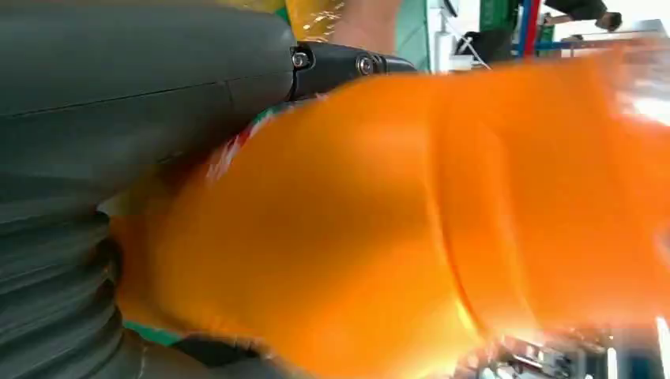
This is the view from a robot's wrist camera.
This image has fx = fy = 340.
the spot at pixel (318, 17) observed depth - 41.4 centimetres
